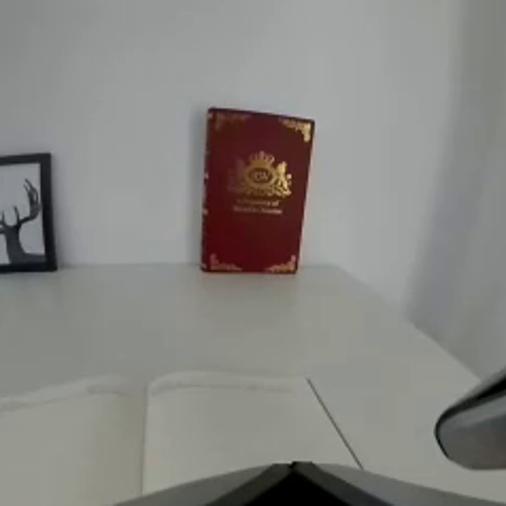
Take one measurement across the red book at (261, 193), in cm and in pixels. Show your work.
True size ≈ 16.9 cm
Opposite edges: (205, 189), (304, 196)
Size in pixels = √((304 − 205)² + (196 − 189)²) = 99 px
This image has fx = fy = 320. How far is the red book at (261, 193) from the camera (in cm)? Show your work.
Distance from the camera = focal length × true size / size in pixels = 320 × 16.9 / 99 = 54.6 cm
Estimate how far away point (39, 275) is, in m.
0.471
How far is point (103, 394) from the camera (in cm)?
25.0
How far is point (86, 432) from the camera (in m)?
0.209
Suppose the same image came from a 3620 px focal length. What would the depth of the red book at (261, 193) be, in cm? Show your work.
Distance from the camera = focal length × true size / size in pixels = 3620 × 16.9 / 99 = 618.0 cm
